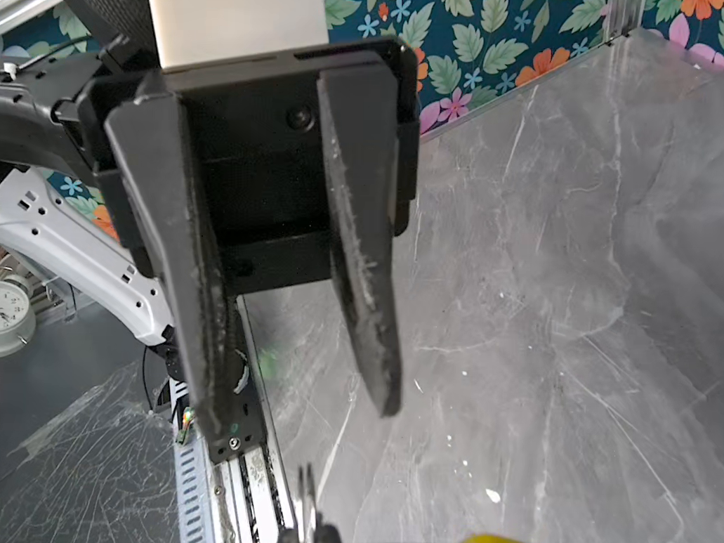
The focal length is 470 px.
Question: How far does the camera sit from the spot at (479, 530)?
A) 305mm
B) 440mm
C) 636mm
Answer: B

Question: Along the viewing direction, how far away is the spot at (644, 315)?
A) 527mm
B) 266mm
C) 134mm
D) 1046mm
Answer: A

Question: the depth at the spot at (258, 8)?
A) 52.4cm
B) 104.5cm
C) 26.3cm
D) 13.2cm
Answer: D

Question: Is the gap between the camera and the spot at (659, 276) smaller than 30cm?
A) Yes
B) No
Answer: B

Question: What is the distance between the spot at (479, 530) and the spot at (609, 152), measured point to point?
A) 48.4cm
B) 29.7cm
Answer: A

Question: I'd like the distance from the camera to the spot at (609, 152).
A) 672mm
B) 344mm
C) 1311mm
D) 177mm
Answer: A

